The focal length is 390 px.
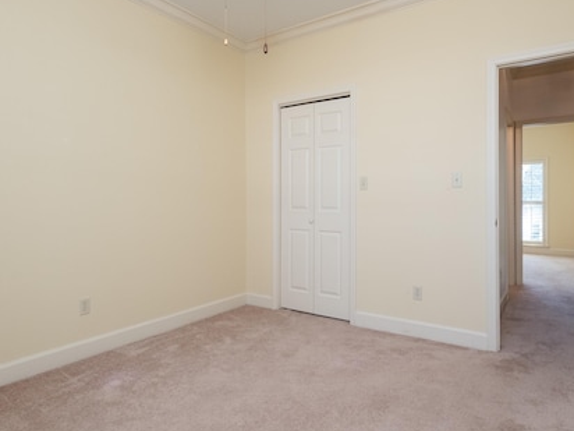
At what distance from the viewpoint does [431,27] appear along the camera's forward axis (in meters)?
3.02

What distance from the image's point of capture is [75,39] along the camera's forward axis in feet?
9.01

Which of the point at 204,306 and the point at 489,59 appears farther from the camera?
the point at 204,306

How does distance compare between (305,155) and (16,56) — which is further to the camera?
(305,155)

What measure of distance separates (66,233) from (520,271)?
5306mm

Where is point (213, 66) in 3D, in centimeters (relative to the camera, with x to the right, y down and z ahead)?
(-72, -148, 380)

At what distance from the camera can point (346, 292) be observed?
11.9 feet

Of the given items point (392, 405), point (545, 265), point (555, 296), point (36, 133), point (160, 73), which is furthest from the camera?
point (545, 265)

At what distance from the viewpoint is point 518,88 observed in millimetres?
4870

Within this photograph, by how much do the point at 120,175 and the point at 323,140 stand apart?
1820mm

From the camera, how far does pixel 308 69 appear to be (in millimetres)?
3712

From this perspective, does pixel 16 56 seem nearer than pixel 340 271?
Yes

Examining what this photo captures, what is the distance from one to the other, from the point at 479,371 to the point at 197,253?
8.21ft

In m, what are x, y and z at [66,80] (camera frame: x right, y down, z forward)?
(-1.52, -0.94, 2.70)

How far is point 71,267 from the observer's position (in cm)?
279

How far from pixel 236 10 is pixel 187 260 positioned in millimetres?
2272

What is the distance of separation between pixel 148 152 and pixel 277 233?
59.6 inches

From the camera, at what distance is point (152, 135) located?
3.27 meters

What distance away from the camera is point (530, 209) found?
781 centimetres

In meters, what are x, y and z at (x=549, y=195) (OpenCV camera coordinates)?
(5.28, -0.40, 7.57)

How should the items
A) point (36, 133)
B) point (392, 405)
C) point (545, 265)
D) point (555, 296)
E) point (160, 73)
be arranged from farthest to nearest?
point (545, 265) → point (555, 296) → point (160, 73) → point (36, 133) → point (392, 405)

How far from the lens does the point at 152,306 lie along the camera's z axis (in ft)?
10.9

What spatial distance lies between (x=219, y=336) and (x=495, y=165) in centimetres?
254
